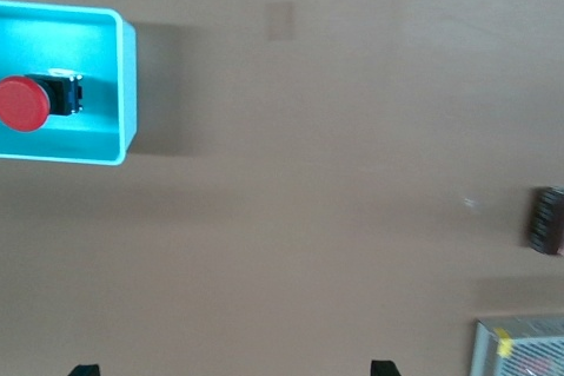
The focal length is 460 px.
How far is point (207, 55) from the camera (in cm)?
38.2
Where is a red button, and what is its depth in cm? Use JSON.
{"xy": [19, 98], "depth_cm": 31.0}
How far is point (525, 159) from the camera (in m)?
0.42
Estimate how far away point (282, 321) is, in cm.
47.0
